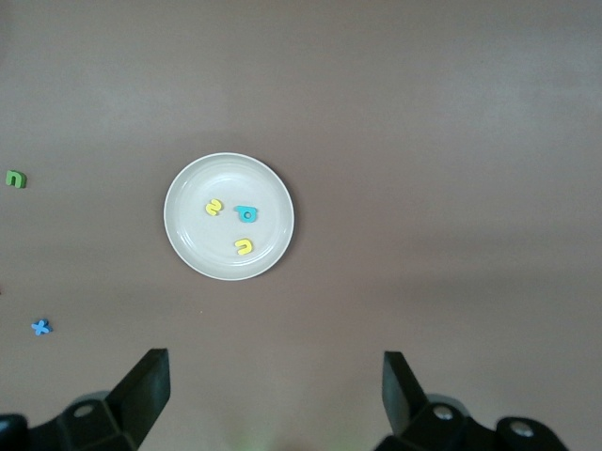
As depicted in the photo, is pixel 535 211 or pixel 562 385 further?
pixel 562 385

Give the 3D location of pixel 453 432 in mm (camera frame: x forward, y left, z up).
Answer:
(96, -40, -55)

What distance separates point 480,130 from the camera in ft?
1.791

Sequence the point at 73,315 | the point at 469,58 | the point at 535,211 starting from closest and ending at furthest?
the point at 469,58 < the point at 535,211 < the point at 73,315

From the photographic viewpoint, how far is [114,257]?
0.598 meters

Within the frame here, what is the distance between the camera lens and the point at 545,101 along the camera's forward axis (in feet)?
1.760

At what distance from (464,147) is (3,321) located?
819 mm

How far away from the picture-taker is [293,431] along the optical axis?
0.657 meters

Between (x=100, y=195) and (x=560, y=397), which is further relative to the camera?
(x=560, y=397)

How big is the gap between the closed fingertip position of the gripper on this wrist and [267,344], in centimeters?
48.3

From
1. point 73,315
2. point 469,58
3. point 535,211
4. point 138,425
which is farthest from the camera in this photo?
point 73,315

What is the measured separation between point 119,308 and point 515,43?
746mm

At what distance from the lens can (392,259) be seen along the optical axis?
1.932ft

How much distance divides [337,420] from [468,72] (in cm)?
61.5

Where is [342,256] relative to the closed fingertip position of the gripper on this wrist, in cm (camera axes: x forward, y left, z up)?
(42.5, -7.4, 1.1)

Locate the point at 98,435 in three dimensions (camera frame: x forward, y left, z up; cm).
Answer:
(9.5, 5.4, -5.5)

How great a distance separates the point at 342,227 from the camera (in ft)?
1.901

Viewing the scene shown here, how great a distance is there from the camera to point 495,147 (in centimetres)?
55.1

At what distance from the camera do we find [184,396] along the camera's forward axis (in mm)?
647

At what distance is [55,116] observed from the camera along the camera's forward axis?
55.4 centimetres

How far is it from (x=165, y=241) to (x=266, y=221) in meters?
0.171

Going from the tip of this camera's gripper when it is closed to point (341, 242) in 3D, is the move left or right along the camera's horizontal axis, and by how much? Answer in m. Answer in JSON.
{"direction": "right", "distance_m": 0.072}

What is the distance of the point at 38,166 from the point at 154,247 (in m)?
0.220

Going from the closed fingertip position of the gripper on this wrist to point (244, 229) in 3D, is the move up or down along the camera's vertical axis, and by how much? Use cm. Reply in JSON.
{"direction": "up", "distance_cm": 5.5}

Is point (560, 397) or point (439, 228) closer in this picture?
point (439, 228)

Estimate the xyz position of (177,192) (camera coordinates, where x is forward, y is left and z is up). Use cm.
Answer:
(55.4, 19.2, 5.3)

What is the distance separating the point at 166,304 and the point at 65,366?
22.7cm
